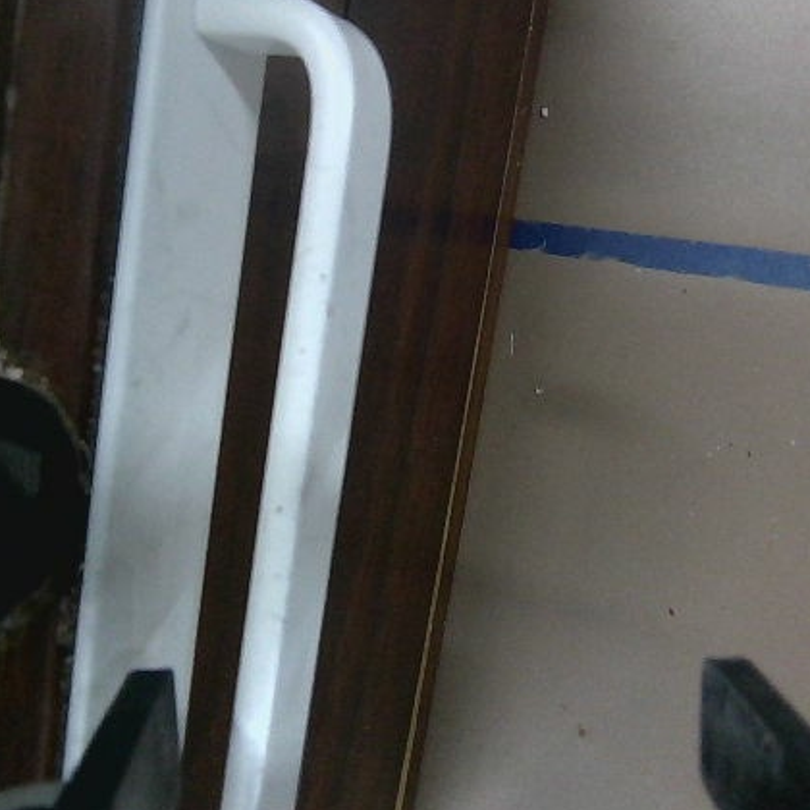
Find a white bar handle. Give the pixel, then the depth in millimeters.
(303, 377), 136 millimeters
